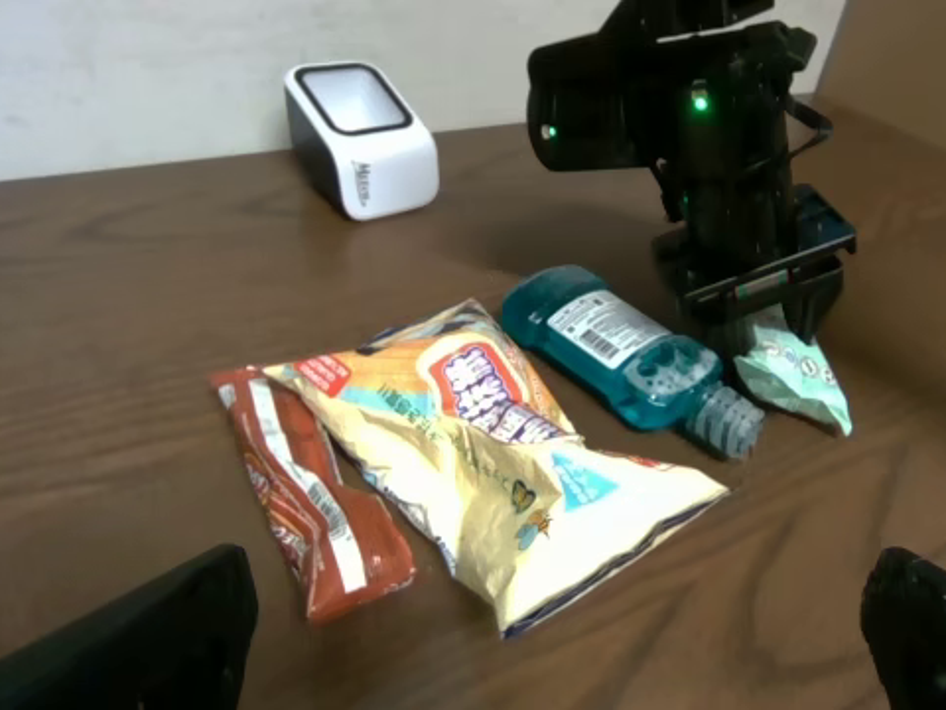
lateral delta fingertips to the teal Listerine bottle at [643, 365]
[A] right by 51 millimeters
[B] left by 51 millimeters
A

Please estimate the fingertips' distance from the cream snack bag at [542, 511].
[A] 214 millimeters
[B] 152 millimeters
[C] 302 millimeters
B

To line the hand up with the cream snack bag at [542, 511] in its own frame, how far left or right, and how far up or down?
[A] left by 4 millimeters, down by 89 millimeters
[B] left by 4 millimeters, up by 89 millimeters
A

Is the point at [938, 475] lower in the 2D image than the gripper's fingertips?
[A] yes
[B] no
B

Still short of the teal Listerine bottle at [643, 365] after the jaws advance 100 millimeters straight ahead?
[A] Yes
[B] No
A

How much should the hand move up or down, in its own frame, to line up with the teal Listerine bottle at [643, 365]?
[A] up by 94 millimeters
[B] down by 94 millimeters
B

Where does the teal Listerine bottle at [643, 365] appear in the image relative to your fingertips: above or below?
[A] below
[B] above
B

